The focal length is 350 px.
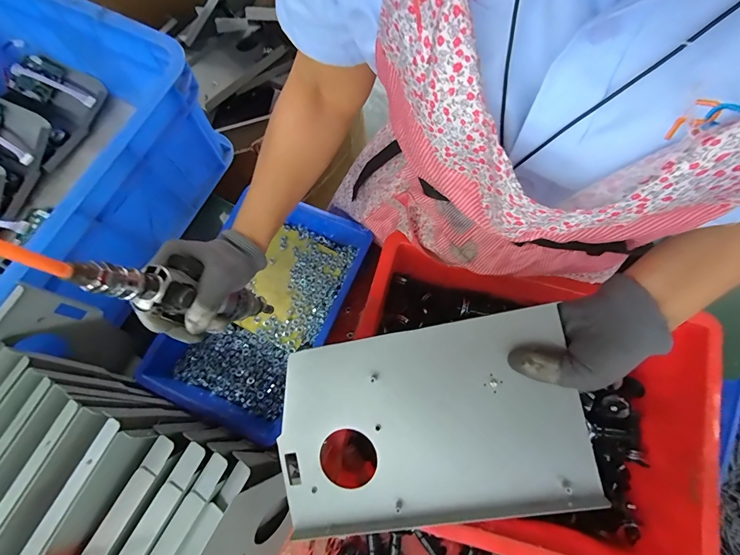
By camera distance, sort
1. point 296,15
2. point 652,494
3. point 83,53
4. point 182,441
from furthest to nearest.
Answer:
point 83,53, point 652,494, point 182,441, point 296,15

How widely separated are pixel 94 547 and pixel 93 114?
617 millimetres

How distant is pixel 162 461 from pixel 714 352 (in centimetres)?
60.8

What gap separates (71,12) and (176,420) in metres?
0.52

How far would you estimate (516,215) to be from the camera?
19.5 centimetres

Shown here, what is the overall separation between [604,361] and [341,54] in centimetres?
32.7

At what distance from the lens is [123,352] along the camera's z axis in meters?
0.46

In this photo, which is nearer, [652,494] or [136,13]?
[652,494]

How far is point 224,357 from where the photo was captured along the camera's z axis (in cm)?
50.7

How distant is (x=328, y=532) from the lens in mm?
325

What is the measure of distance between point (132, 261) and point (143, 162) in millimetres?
139

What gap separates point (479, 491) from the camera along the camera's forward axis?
0.31 m

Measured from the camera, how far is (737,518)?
18.94 inches

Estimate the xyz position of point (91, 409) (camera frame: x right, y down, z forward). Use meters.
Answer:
(-0.250, 0.118, 0.318)

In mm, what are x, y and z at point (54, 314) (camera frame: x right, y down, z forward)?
(-331, 38, 373)

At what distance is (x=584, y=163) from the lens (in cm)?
18.3

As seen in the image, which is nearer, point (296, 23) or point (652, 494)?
point (296, 23)

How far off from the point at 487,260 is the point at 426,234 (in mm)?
73

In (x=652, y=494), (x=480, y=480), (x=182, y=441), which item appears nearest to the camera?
(x=480, y=480)

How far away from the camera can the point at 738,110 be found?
0.15m

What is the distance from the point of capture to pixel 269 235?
0.37 meters

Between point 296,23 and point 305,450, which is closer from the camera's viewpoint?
point 296,23

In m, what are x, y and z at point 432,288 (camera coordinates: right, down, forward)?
(0.095, 0.017, 0.539)
